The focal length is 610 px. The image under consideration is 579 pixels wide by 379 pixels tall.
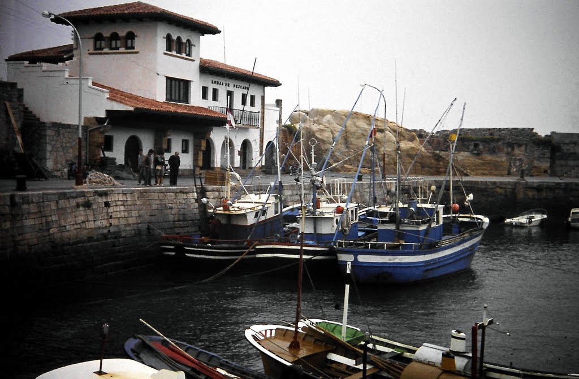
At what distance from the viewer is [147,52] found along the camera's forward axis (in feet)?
120

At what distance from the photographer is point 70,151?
104 ft

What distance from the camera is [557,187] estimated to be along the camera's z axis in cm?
4884

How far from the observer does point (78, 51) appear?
37.7m

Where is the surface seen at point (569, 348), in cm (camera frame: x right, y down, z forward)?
(780, 443, 1691)

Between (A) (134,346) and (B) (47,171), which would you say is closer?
(A) (134,346)

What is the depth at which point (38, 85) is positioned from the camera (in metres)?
33.7

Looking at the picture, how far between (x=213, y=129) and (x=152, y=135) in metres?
6.00

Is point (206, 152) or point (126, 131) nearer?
point (126, 131)

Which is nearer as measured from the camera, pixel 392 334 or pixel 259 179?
pixel 392 334

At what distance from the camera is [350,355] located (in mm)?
12117

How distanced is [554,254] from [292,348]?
24198 millimetres

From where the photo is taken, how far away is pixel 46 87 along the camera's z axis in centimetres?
3338

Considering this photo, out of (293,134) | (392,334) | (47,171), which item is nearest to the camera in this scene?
(392,334)

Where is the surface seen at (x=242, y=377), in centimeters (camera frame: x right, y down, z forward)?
(-90, 360, 1160)

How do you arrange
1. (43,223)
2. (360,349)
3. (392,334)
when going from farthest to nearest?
(43,223)
(392,334)
(360,349)

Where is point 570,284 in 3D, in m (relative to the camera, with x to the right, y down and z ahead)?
(11.51, 3.89, 24.83)

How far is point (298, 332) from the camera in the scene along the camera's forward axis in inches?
503

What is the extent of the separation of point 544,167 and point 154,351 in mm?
54401

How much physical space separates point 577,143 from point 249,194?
135 feet

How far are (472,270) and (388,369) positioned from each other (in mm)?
17421

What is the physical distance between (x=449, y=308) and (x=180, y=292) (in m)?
9.30

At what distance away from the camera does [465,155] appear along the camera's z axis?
197ft
